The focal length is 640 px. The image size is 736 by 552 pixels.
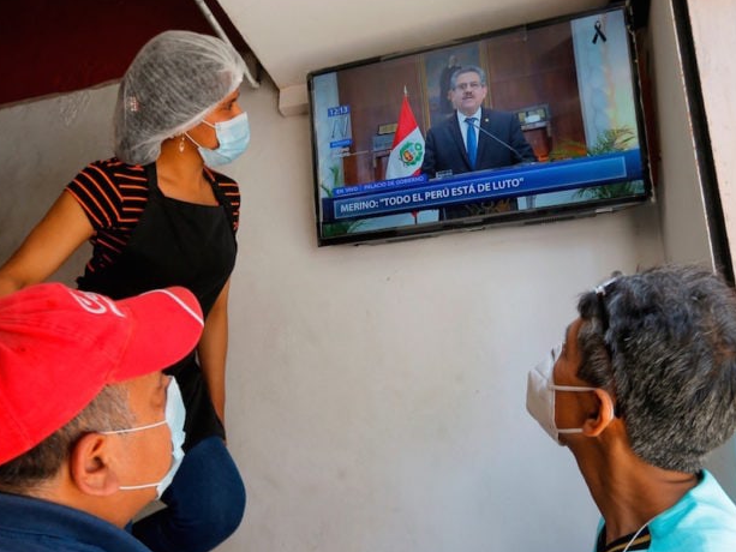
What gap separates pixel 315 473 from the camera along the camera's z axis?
2.00 metres

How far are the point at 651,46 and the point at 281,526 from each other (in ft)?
5.74

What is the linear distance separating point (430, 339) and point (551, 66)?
2.78ft

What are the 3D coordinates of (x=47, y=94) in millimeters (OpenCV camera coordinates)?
(-1234, -700, 2432)

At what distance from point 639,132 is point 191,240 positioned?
118 cm

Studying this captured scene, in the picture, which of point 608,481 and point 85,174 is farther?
point 85,174

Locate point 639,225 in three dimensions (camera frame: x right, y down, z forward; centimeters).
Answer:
(76, -14, 182)

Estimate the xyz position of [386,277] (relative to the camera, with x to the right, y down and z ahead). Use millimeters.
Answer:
(56, 6, 2013)

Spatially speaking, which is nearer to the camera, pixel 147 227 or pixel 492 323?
pixel 147 227

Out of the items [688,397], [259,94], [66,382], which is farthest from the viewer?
[259,94]

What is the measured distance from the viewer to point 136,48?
230cm

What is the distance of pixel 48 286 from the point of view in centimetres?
84

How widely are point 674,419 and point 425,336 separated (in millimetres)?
1018

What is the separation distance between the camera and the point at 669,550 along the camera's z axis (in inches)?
36.6

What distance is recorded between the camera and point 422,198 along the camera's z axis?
1.88 metres

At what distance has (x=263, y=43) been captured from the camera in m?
1.99

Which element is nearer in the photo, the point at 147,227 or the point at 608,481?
the point at 608,481

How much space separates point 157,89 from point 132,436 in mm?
936

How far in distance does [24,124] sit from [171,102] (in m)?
1.28

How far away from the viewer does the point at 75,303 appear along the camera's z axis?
0.82m

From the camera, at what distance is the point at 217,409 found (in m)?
1.87

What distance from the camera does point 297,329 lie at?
6.87ft

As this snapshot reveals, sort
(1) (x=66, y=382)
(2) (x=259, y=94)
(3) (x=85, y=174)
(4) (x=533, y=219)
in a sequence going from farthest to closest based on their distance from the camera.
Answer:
(2) (x=259, y=94) > (4) (x=533, y=219) > (3) (x=85, y=174) > (1) (x=66, y=382)
